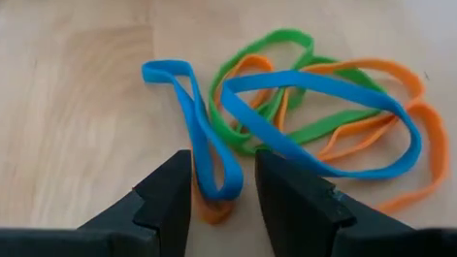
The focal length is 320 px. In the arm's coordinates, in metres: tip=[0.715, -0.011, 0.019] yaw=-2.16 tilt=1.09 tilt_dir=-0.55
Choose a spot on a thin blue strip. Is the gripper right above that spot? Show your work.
Thin blue strip: at (159, 71)
Where the gripper would land: (224, 173)
Gap right in the image ≈ -0.027 m
Gap up in the image ≈ 0.053 m
Image right, in the arm's axes = (cos(yaw), sin(yaw)) = (cos(-2.16), sin(-2.16)) = (-0.556, -0.831)
Image up, in the arm's axes = (-sin(yaw), cos(yaw)) = (0.831, -0.556)
Move = gap right × image right + gap up × image up = -0.027 × (-0.556, -0.831) + 0.053 × (0.831, -0.556) = (0.059, -0.007) m
Target = tip + move = (0.715, -0.011) + (0.059, -0.007) = (0.774, -0.018) m
Length of the move = √(0.059² + (-0.007)²) = 0.059 m
Lined up (within 0.02 m)? 0.059 ≥ 0.02, so no
